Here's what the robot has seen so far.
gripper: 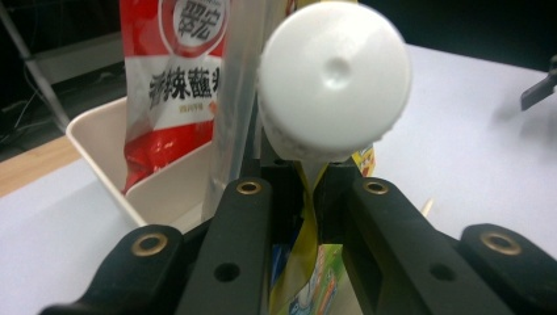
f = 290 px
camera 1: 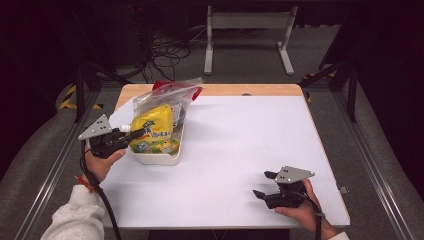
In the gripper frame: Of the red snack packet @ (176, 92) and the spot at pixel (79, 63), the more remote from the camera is the spot at pixel (79, 63).
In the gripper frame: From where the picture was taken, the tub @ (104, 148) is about 232 mm away.
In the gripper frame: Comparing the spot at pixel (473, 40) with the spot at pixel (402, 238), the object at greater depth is the spot at pixel (473, 40).
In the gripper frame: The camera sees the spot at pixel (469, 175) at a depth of 303 mm.
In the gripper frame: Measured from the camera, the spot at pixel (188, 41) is 228 mm away.
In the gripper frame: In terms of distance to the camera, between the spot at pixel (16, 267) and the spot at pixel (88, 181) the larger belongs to the spot at pixel (88, 181).
